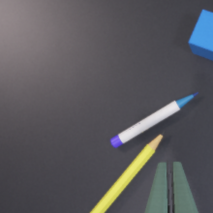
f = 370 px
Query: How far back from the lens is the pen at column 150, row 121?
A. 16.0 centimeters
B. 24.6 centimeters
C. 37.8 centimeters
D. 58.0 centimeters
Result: C. 37.8 centimeters
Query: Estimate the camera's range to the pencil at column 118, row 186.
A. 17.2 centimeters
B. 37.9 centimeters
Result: B. 37.9 centimeters
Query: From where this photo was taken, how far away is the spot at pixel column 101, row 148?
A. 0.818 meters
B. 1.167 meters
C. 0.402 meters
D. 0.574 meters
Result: C. 0.402 meters
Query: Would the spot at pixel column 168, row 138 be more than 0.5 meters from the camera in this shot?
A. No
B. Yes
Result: A. No
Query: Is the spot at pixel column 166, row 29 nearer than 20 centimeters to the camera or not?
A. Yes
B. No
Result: B. No
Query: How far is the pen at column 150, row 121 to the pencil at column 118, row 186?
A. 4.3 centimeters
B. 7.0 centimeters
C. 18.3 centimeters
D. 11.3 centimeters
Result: B. 7.0 centimeters
